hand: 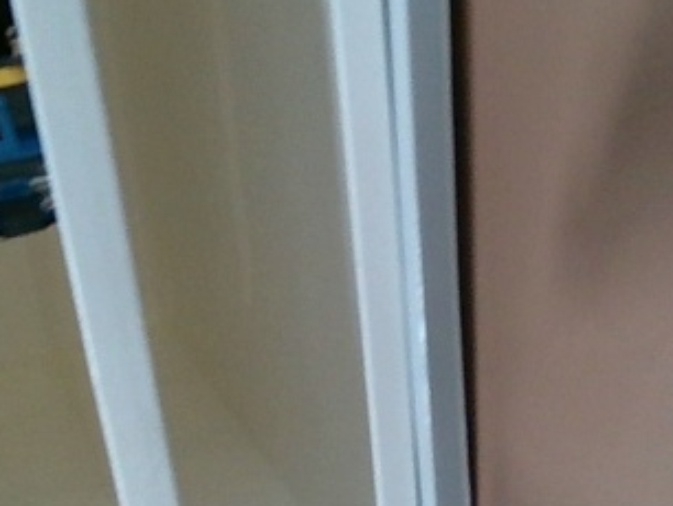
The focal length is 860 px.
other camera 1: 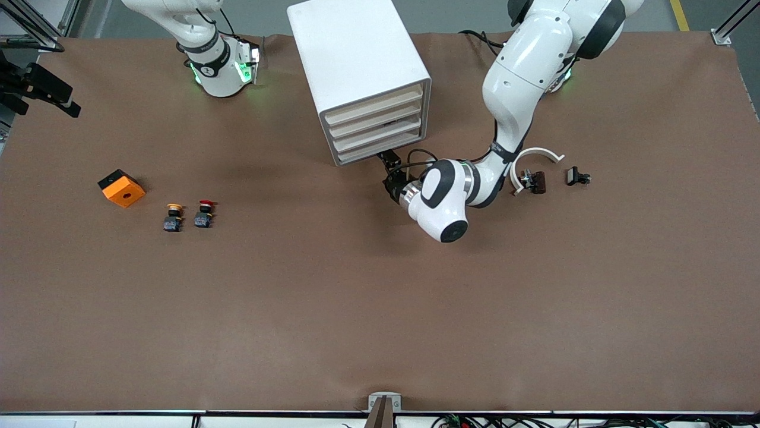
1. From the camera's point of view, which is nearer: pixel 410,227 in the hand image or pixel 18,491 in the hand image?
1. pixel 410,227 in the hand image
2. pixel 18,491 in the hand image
1
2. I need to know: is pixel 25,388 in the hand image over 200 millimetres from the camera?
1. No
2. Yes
2
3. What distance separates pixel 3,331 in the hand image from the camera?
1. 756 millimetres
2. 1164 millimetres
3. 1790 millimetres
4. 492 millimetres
4
